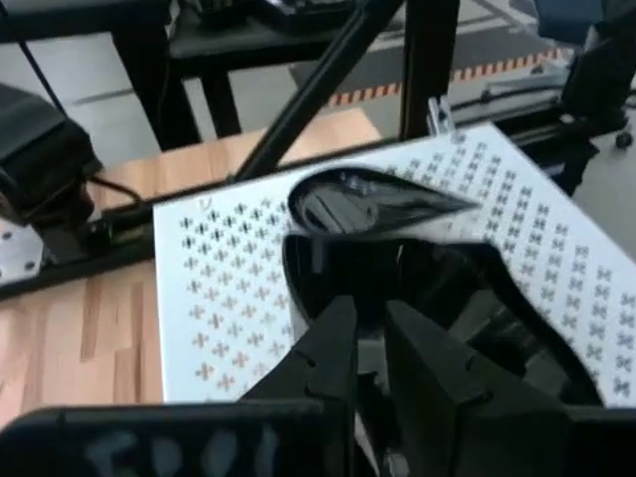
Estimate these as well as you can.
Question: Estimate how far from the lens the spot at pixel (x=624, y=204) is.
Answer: About 1.429 m

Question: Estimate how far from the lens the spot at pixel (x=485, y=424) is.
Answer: About 0.051 m

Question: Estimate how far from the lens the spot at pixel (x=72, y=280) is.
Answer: About 0.430 m

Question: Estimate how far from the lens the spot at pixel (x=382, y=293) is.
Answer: About 0.171 m

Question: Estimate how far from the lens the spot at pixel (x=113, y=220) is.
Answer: About 0.448 m

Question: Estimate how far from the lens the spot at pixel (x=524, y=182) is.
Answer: About 0.250 m

